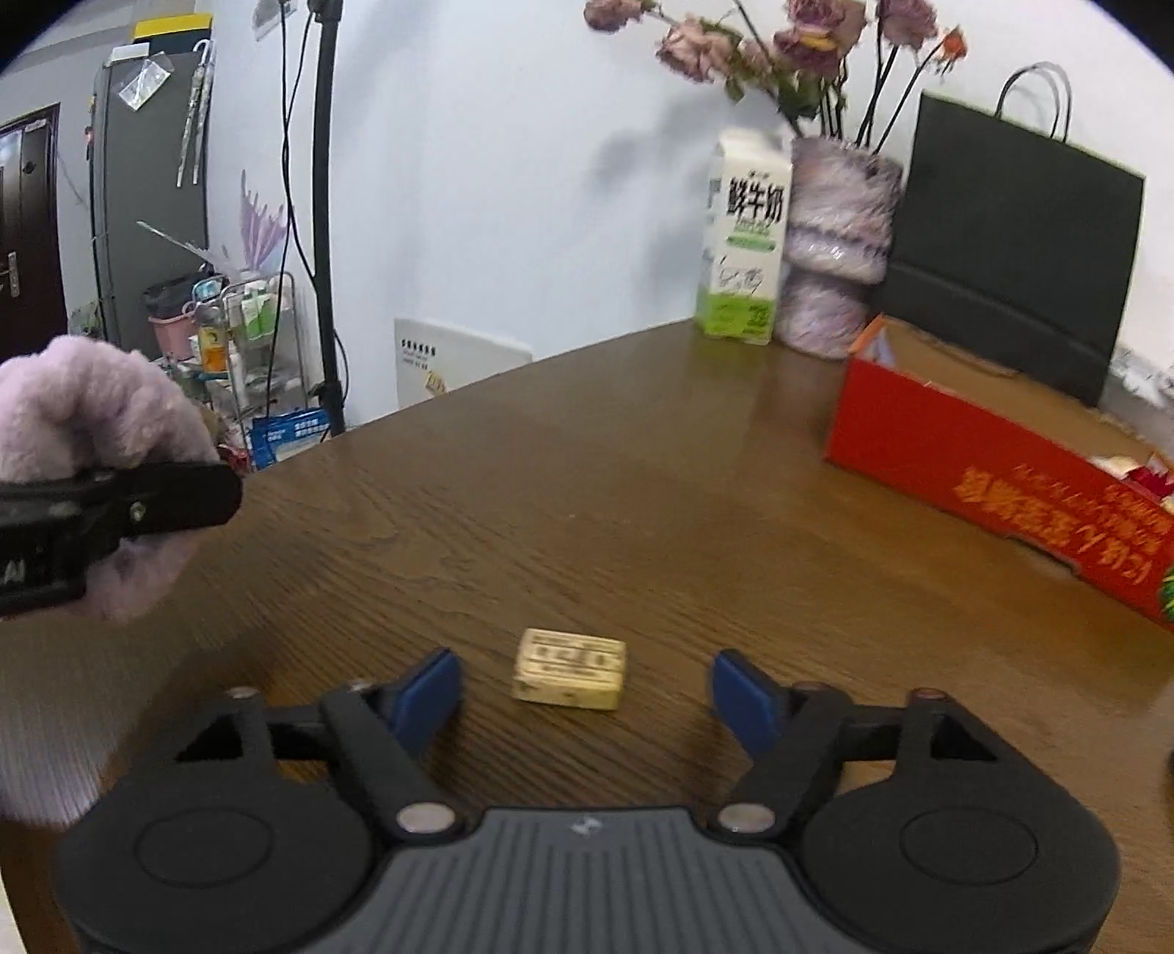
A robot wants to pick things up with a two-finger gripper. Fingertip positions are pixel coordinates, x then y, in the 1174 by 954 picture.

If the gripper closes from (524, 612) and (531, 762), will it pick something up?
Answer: Yes

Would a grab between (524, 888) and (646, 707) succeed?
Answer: No

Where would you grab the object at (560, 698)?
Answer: [[511, 761], [621, 619]]

